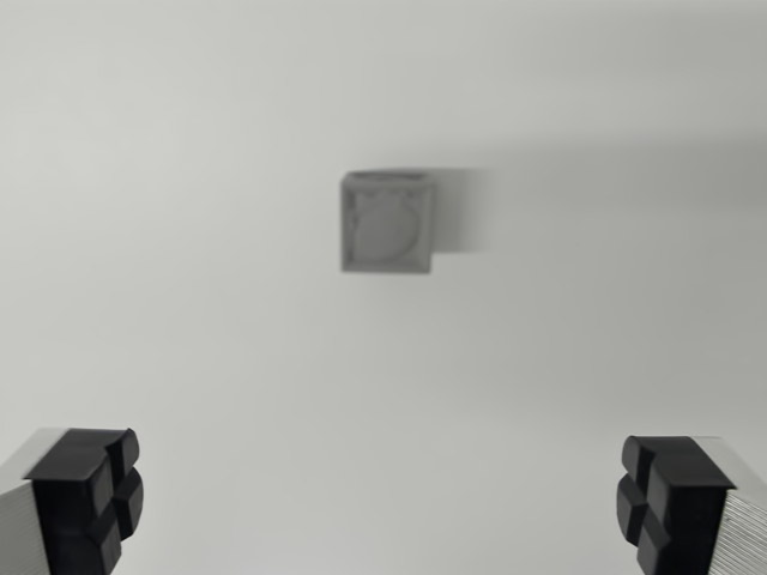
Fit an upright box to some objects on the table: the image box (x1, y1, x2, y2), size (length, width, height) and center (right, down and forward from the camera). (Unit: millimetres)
- gray cube block: [342, 170, 436, 273], [54, 52, 52], [3, -42, 372] mm

